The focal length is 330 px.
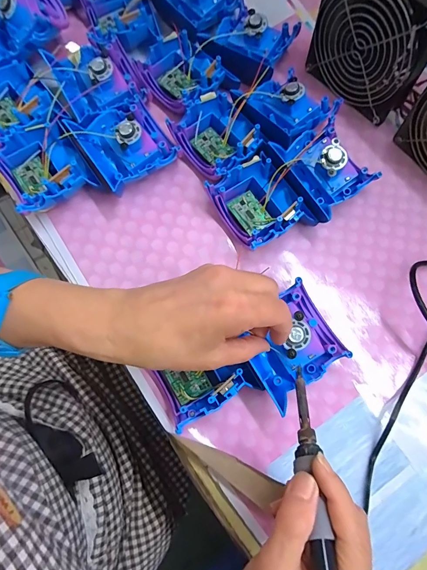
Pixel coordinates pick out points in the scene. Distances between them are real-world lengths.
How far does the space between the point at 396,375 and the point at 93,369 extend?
0.365 meters

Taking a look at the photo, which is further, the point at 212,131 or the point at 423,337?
the point at 212,131

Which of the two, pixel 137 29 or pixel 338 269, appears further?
pixel 137 29

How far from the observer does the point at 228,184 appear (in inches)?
13.11

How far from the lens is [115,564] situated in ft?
1.248

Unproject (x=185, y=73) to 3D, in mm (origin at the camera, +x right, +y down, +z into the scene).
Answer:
(-30, -234, 384)

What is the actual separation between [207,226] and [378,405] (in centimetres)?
24.0

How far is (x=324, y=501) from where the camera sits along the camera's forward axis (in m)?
0.194

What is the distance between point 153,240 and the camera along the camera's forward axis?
34.5 cm

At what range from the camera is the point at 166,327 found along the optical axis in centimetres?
20.2

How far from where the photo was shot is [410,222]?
1.135ft

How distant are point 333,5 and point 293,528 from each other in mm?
448

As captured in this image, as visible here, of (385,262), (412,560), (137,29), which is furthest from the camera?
(137,29)

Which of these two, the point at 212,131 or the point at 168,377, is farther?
the point at 212,131

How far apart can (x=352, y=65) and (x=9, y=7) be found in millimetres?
357

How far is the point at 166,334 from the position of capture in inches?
7.99

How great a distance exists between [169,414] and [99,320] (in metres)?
0.122

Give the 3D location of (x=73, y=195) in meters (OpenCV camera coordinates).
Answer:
(-0.142, -0.091, 0.358)

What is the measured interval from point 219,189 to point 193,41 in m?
0.195

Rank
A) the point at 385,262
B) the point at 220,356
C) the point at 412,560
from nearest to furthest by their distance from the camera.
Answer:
1. the point at 220,356
2. the point at 412,560
3. the point at 385,262

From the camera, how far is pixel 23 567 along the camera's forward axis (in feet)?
0.636

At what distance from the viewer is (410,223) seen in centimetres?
34.6

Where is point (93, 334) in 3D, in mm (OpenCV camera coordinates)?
(-74, 31, 212)
